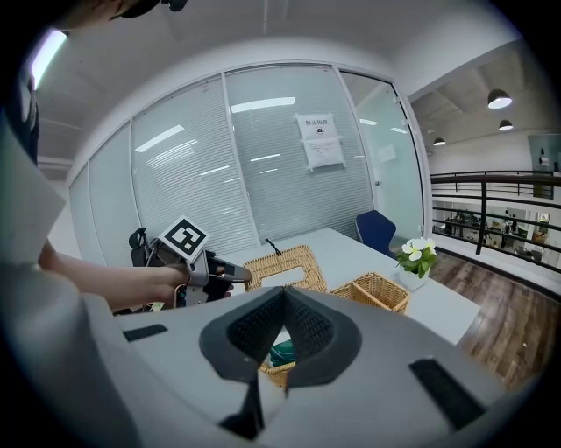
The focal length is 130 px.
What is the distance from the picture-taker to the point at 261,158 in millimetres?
964

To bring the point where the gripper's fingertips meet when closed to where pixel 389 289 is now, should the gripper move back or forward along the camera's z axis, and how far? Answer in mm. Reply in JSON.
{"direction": "forward", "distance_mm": 137}

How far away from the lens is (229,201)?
0.98m

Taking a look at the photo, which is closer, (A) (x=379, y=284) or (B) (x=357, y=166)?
(A) (x=379, y=284)

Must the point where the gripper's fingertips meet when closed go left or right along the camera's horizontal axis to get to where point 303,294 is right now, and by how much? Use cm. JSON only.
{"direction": "right", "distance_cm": 2.2}

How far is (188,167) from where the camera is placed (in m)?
0.90

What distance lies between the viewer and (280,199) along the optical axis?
1024mm

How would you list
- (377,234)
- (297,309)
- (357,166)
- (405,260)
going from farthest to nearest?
(357,166)
(377,234)
(405,260)
(297,309)

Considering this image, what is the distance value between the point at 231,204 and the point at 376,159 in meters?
1.47

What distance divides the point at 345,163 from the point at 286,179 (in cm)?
55.1

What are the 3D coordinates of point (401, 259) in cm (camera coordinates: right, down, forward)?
(32.5, 10.2, 29.0)

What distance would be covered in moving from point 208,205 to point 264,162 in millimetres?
555

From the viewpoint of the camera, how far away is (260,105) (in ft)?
2.92

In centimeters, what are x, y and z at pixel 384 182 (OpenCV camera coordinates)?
(108.9, -43.5, 120.2)

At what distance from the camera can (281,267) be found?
0.30m

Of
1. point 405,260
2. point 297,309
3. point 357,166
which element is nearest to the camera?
point 297,309

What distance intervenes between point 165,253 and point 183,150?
1123 mm

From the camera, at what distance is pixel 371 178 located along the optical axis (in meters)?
1.07

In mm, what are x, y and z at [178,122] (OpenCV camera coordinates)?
(-933, -895, 821)

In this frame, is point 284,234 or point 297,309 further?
point 284,234

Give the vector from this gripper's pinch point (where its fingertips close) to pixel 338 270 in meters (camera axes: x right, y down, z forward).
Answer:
(0.225, 0.138, 0.378)

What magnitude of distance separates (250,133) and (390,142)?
4.986ft

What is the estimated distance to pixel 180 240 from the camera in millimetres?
178

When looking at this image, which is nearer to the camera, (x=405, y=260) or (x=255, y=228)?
(x=405, y=260)

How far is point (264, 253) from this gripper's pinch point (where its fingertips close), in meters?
0.78

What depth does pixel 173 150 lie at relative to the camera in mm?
860

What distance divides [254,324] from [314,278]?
0.23m
